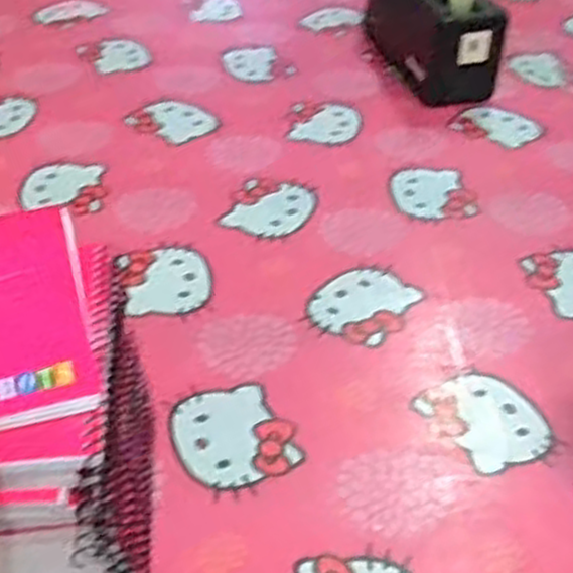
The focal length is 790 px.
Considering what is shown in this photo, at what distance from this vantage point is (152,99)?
0.822 meters

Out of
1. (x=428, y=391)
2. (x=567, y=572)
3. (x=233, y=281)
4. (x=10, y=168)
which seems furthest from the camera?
(x=10, y=168)

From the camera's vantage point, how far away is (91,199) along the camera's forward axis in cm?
68.5

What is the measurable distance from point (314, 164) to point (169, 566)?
41.5cm

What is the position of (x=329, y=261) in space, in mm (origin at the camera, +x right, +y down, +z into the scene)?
(35, -20, 631)

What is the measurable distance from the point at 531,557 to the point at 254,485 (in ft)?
0.540

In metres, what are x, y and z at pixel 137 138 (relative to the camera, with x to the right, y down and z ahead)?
(-0.141, -0.139, 0.766)

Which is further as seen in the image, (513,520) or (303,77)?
(303,77)

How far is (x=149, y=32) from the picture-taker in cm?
94.0

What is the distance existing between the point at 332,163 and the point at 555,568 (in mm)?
422

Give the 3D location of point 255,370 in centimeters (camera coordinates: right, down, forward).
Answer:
(-2.1, 5.7, 53.9)

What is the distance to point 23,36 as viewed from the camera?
0.926m

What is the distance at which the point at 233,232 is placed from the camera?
0.657 meters

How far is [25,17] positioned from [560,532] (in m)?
0.830

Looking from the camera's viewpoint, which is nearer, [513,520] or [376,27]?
[513,520]

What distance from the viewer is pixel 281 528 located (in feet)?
1.473

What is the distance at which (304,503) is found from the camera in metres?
0.461

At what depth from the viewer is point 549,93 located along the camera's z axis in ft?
2.775

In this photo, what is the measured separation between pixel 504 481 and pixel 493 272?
0.201m

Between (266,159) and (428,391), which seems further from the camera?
(266,159)

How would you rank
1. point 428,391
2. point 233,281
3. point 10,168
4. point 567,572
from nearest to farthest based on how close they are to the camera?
point 567,572 → point 428,391 → point 233,281 → point 10,168

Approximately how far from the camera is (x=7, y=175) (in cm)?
71.8

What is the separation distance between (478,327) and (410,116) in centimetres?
30.8
